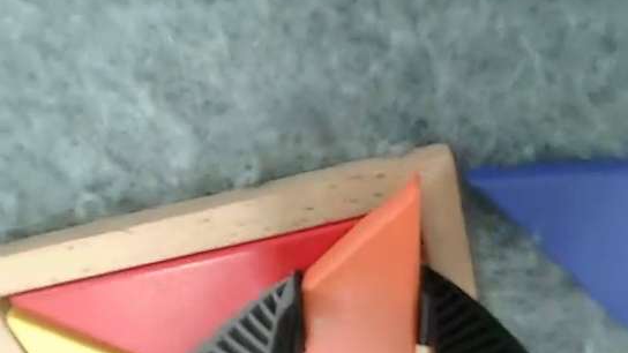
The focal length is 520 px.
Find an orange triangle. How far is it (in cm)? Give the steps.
Location: (363, 343)
Edge pixels: (304, 309), (418, 309)
Span in the image = 418 - 304 = 114 px
Real span: about 2.5 cm
Depth = focal length * real span / span in the image = 520 * 2.5 / 114 = 11.4 cm
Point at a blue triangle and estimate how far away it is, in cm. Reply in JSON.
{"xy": [599, 220], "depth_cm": 10.5}
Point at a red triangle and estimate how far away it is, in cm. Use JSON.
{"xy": [173, 300], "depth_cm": 12.3}
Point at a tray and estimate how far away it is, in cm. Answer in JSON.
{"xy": [230, 220], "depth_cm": 11.1}
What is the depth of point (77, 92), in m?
0.10
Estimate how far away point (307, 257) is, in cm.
11.5
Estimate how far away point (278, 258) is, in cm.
11.5
